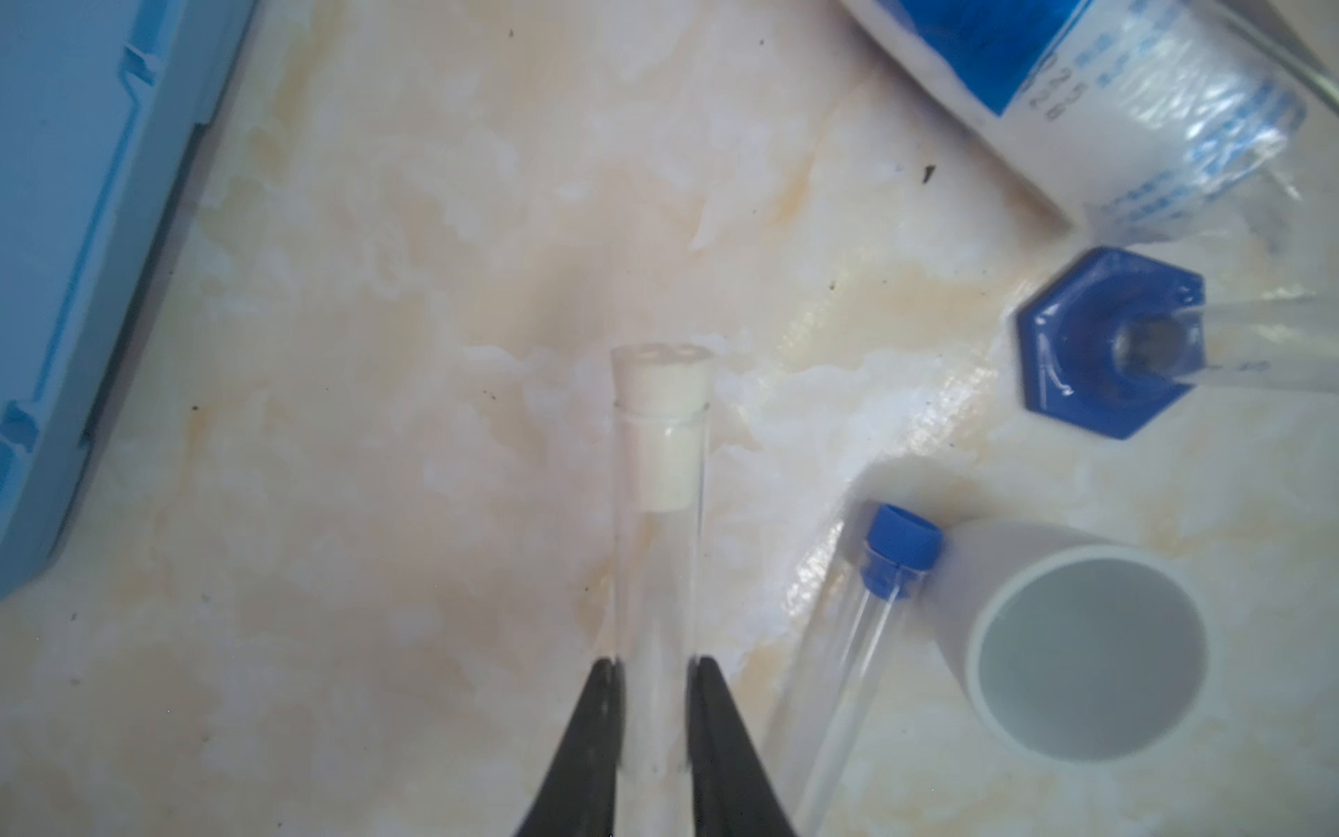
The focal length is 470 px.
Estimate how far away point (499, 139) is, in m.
0.122
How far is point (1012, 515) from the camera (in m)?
0.124
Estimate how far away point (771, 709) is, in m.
0.137
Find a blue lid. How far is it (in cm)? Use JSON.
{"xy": [904, 542], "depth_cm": 11.4}
